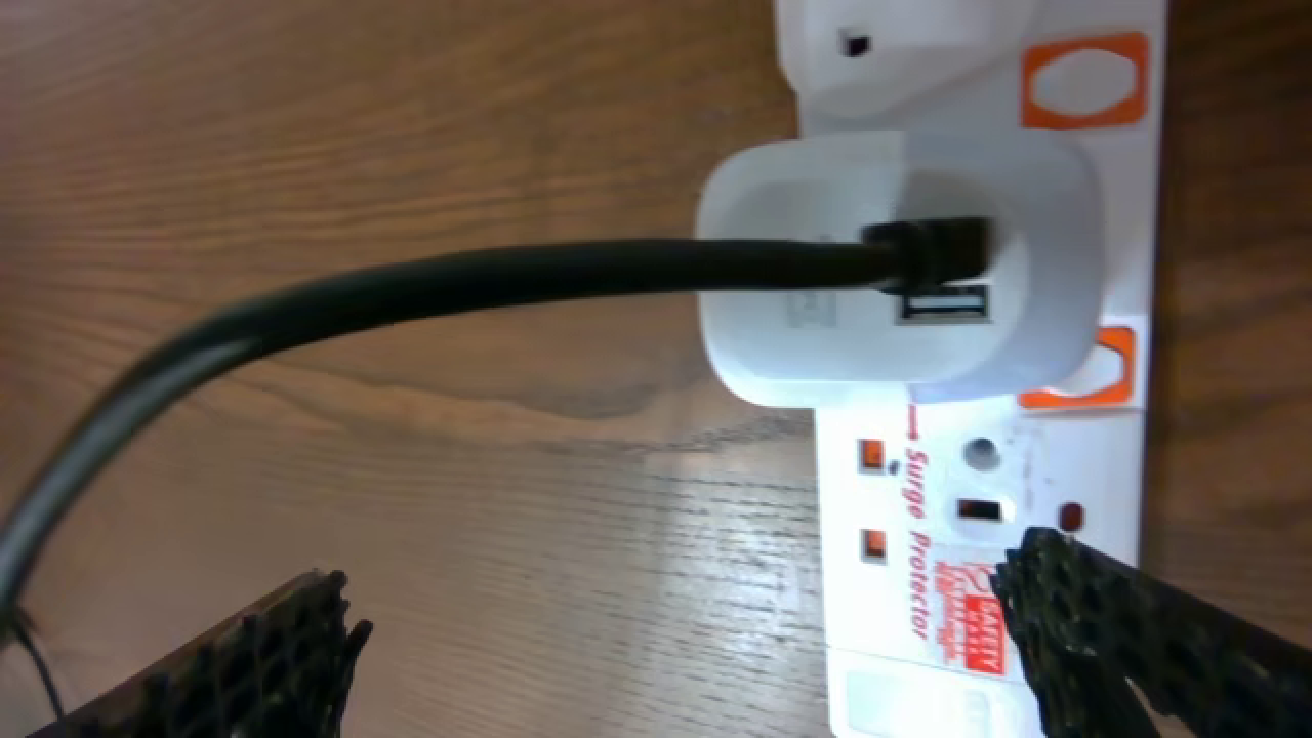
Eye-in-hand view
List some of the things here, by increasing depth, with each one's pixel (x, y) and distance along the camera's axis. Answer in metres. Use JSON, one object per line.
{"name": "black usb cable", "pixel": [915, 255], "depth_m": 0.076}
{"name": "white usb charger", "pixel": [1030, 322], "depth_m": 0.103}
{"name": "white power strip", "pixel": [923, 495], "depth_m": 0.148}

